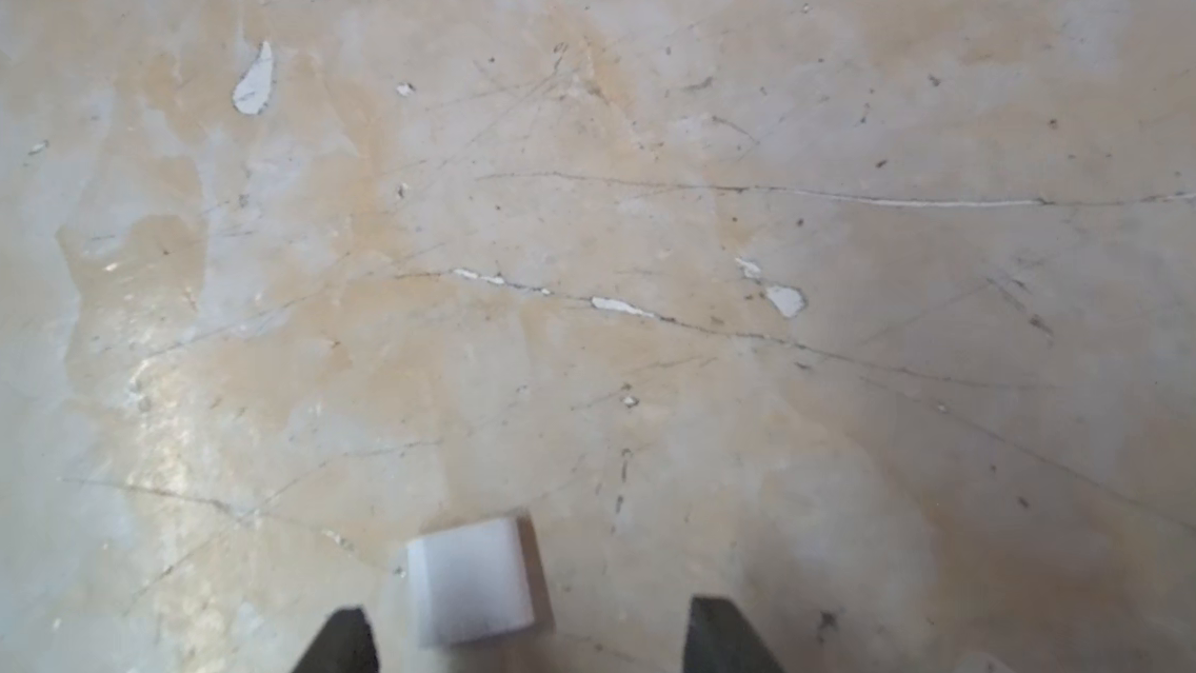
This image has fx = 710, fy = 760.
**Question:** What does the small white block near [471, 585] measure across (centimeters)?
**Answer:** 1.9 centimeters

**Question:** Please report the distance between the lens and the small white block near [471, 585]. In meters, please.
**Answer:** 0.116 meters

